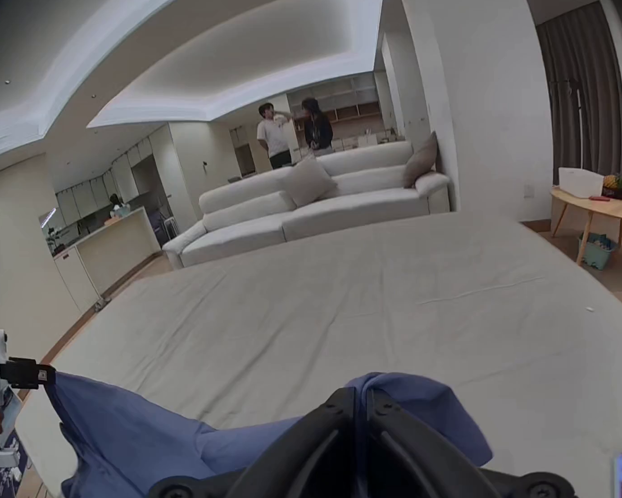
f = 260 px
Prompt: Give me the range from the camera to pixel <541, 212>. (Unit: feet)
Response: 4.5

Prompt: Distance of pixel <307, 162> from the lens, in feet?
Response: 7.8

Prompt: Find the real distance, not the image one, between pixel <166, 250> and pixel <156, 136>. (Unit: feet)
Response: 11.8

